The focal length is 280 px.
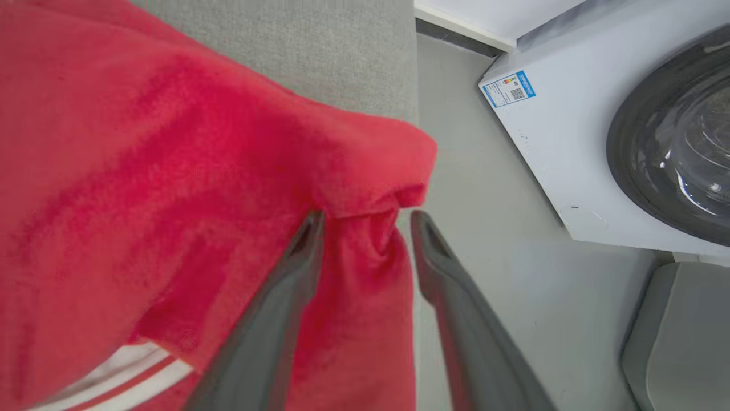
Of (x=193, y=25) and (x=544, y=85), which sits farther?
(x=544, y=85)

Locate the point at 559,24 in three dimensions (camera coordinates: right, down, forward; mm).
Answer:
(446, -405, 617)

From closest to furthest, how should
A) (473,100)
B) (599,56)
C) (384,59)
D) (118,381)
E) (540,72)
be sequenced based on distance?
(118,381)
(384,59)
(599,56)
(540,72)
(473,100)

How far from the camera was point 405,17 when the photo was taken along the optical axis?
209 mm

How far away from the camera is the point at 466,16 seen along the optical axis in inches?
24.74

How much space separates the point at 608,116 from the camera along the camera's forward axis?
25.16 inches

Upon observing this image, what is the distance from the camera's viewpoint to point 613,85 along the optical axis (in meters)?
0.59

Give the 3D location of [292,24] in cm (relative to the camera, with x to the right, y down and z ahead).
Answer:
(-4.1, -10.4, 16.2)

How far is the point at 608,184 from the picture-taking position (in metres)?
0.70

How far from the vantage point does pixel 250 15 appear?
0.15 m

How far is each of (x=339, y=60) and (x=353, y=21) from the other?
32mm

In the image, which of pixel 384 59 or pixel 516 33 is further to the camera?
pixel 516 33

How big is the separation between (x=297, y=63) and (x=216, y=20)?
45 millimetres

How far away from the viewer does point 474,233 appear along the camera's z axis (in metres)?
0.73

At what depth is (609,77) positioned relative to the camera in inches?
22.83

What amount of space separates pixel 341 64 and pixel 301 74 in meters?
0.03

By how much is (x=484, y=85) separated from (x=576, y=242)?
607 mm
